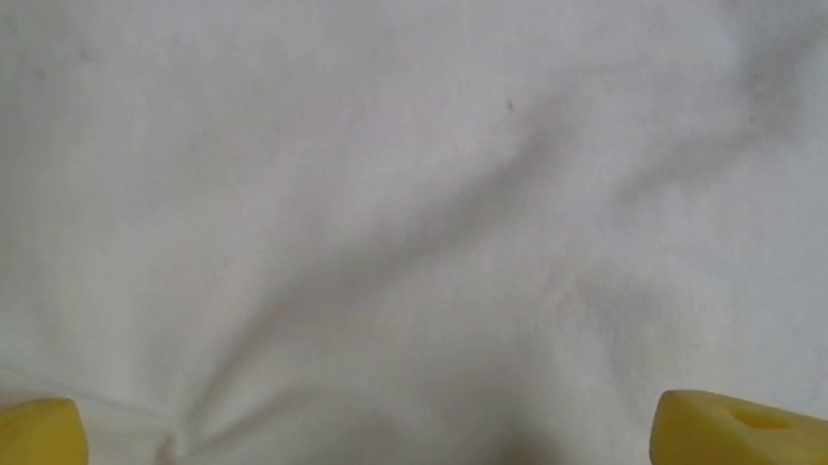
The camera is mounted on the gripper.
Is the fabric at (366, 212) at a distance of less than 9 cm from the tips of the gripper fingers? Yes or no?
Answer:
Yes.
